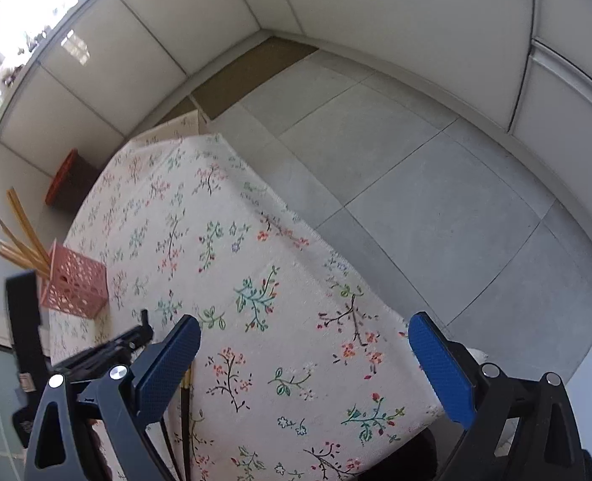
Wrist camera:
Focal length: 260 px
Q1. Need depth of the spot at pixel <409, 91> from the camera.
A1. approximately 56.2 centimetres

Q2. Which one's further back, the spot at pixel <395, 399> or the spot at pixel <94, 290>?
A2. the spot at pixel <94, 290>

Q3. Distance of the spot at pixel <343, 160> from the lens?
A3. approximately 55.5 centimetres

